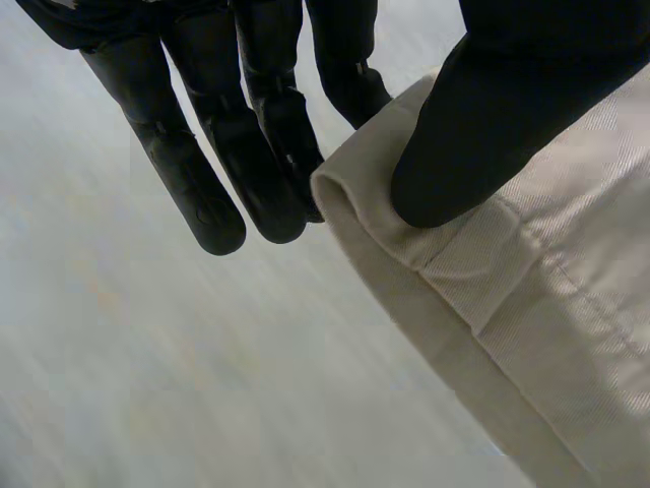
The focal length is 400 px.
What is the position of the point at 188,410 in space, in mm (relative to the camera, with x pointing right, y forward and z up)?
(-176, 509, -209)

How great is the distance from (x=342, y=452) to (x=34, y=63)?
714mm

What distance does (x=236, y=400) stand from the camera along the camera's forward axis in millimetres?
516

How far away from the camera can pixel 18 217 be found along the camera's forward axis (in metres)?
0.542

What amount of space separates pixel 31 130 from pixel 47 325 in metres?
0.283

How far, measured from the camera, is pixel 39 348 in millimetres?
508

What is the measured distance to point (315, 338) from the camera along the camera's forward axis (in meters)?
0.542

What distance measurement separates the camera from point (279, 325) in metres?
0.542

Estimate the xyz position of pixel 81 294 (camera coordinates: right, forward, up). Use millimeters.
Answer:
(-326, 528, -63)

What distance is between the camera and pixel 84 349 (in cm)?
51.4

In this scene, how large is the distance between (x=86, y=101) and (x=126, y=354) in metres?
0.376

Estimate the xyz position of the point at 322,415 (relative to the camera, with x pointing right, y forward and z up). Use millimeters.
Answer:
(-5, 521, -220)

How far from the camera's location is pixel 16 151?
0.561 metres

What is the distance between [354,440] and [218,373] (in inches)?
7.80

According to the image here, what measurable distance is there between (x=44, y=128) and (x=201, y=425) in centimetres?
47.5

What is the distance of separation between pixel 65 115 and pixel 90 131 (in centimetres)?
4.6

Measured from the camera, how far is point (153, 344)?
522 millimetres

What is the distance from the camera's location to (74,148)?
1.869ft
